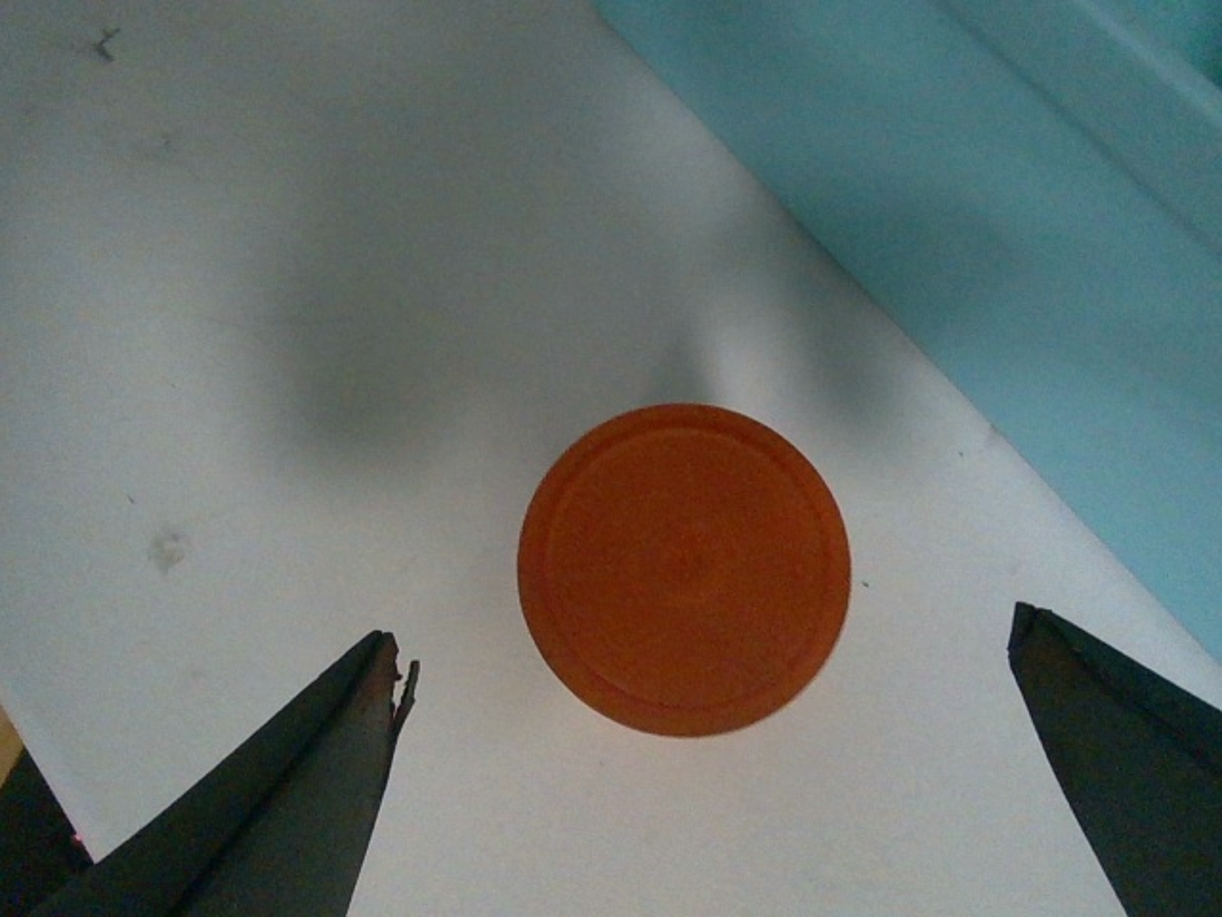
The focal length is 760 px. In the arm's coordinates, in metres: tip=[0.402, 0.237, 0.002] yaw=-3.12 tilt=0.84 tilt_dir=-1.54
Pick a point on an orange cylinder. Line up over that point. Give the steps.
Orange cylinder: at (686, 566)
Where the gripper would land: (671, 638)
Offset right in the picture ~ 0.002 m
Offset up in the picture ~ 0.009 m
Picture right, in the arm's axes = (cos(yaw), sin(yaw)) = (cos(-3.12), sin(-3.12)) = (-1.000, -0.022)
Picture up, in the arm's axes = (-sin(yaw), cos(yaw)) = (0.022, -1.000)
Move = offset right * picture right + offset up * picture up = 0.002 * (-1.000, -0.022) + 0.009 * (0.022, -1.000) = (-0.002, -0.009) m
New position = tip + move = (0.402, 0.237) + (-0.002, -0.009) = (0.400, 0.228) m
Distance to move = sqrt((-0.002)**2 + (-0.009)**2) = 0.009 m
Already lined up (within 0.02 m)? 0.009 < 0.02, so yes
